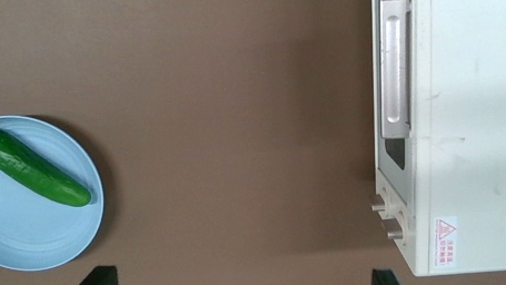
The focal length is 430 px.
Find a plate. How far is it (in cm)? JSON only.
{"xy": [13, 227], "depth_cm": 61.2}
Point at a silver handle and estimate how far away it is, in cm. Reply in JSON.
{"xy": [394, 9], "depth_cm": 39.0}
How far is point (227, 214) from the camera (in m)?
0.628
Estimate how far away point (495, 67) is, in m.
0.386
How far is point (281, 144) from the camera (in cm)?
60.9
